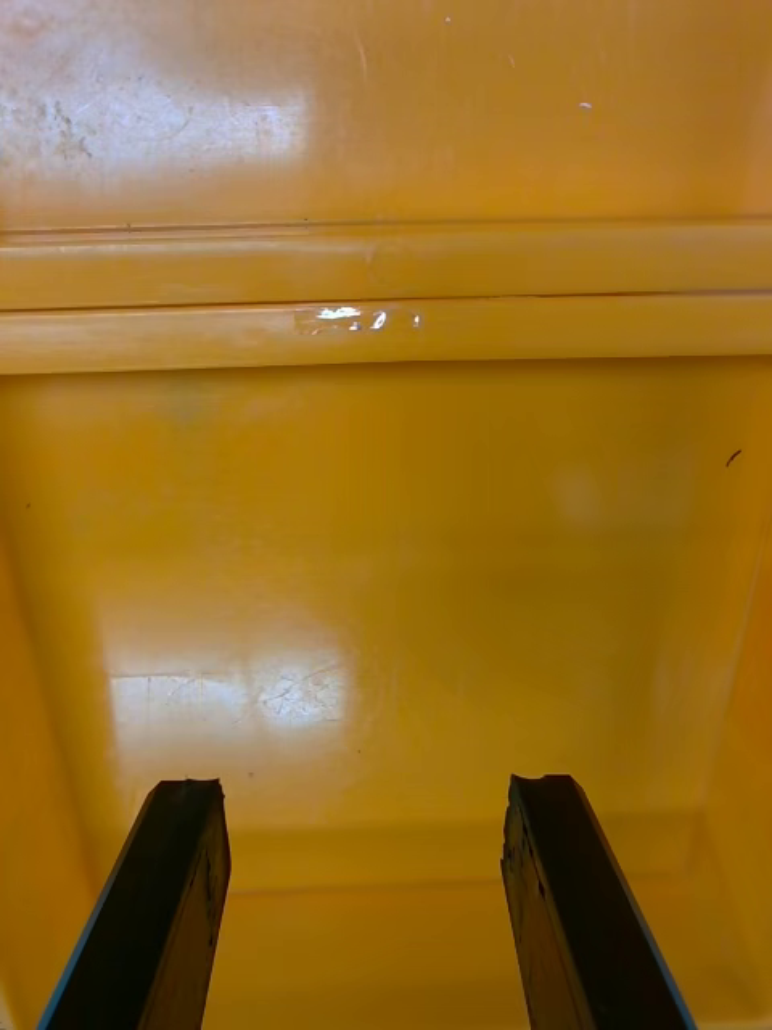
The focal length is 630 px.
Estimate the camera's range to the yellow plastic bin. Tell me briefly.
The range from the camera to the yellow plastic bin is 226 millimetres.
